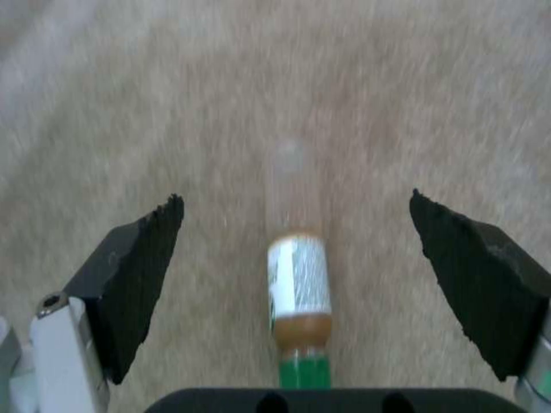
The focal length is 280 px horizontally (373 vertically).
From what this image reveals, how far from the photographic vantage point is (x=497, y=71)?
1.073 feet

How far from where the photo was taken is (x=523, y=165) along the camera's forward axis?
0.922 ft

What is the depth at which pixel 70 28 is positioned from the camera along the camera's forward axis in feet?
1.536

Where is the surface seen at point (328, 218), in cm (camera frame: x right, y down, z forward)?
(5.3, 1.0, 28.7)

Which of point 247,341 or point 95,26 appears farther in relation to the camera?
point 95,26

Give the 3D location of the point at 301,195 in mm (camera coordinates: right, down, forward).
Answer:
(23, -7, 263)

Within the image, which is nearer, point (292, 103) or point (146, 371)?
point (146, 371)

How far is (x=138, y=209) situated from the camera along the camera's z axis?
321 mm

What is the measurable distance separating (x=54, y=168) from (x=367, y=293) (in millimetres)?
399

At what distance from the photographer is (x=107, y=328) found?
0.232 ft

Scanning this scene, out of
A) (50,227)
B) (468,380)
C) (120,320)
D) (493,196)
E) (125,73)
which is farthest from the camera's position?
(125,73)

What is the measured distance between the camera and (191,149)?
0.344m

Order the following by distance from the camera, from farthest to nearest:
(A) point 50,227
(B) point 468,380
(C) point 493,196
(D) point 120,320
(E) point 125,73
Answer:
1. (E) point 125,73
2. (A) point 50,227
3. (C) point 493,196
4. (B) point 468,380
5. (D) point 120,320

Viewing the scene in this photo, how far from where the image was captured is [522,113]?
0.303 meters

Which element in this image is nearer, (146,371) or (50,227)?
(146,371)

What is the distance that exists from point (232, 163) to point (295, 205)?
4.11 inches

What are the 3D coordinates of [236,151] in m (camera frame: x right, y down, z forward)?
(-0.047, -0.049, 0.333)

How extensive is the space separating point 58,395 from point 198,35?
0.434 m

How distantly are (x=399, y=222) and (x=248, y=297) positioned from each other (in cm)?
15.7

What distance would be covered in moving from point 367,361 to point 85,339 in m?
0.221

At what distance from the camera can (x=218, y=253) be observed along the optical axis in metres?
0.288

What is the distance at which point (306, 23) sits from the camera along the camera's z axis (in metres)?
0.400

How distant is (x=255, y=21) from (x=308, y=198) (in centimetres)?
26.0
